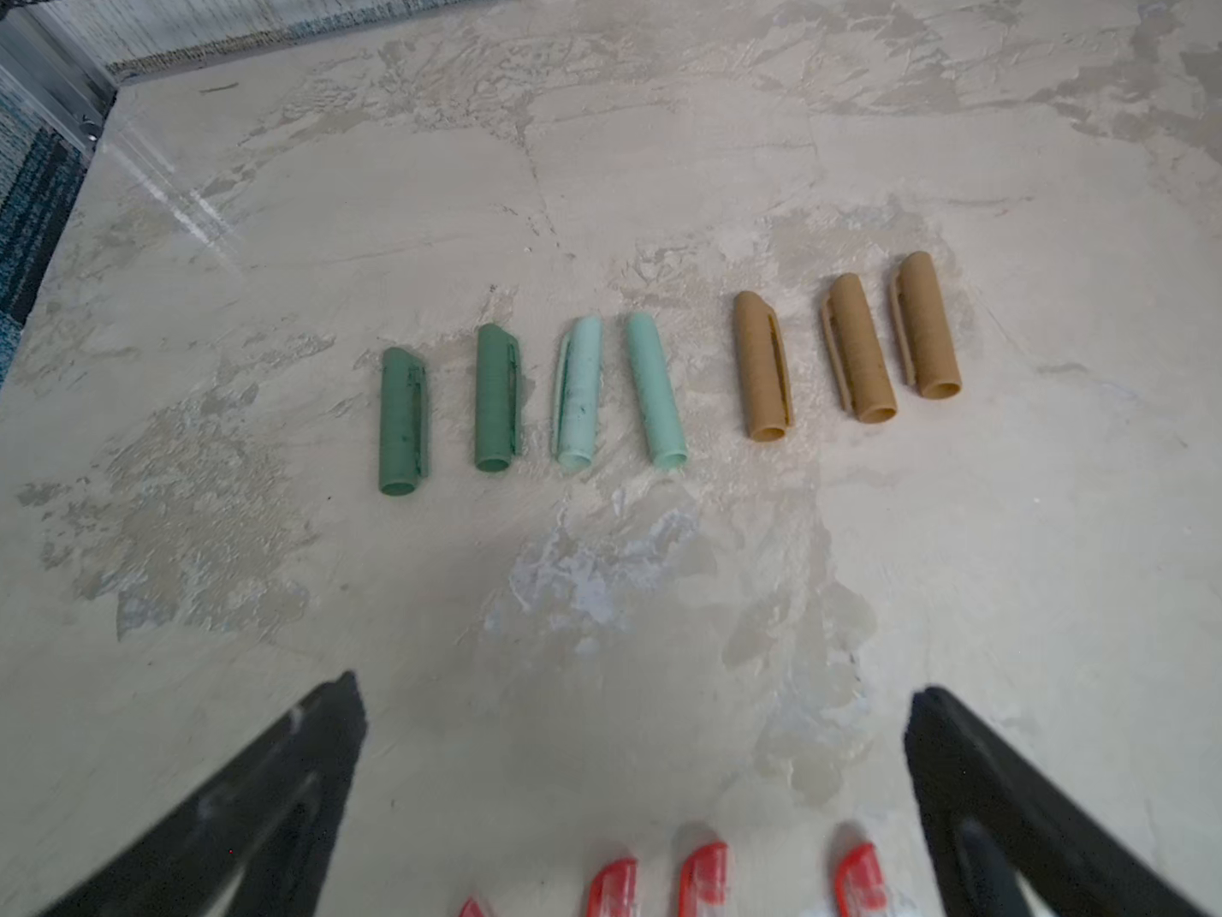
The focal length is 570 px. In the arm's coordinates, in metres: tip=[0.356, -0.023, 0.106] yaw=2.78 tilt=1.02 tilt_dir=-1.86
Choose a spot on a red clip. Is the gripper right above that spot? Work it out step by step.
Red clip: at (695, 873)
Going straight down, the gripper lands at: (664, 745)
Offset right in the image ~ 0.007 m
Offset up in the image ~ -0.028 m
Image right, in the arm's axes = (cos(yaw), sin(yaw)) = (cos(2.78), sin(2.78)) = (-0.935, 0.354)
Image up, in the arm's axes = (-sin(yaw), cos(yaw)) = (-0.354, -0.935)
Move = offset right * image right + offset up * image up = 0.007 * (-0.935, 0.354) + (-0.028) * (-0.354, -0.935) = (0.003, 0.029) m
Target = tip + move = (0.356, -0.023) + (0.003, 0.029) = (0.359, 0.006) m
Distance to move = sqrt(0.003**2 + 0.029**2) = 0.029 m
Lined up (within 0.02 m)? 0.029 >= 0.02, so no
